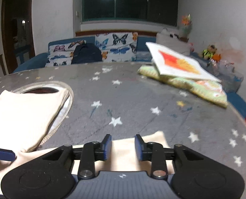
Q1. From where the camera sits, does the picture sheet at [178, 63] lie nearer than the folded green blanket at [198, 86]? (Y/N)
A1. N

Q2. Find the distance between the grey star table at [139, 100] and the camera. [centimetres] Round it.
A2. 28 cm

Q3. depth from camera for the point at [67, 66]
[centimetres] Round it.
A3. 49 cm

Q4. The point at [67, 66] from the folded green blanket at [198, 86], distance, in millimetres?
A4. 503 mm

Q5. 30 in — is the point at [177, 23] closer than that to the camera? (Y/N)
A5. N

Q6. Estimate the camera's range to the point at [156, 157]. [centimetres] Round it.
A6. 7 cm

